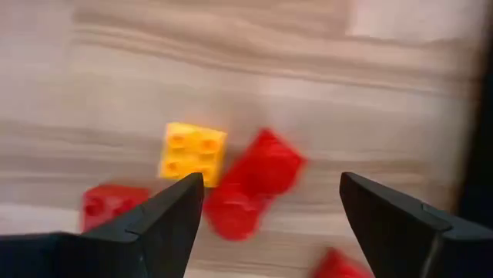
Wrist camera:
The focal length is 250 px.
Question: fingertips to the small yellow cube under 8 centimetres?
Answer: Yes

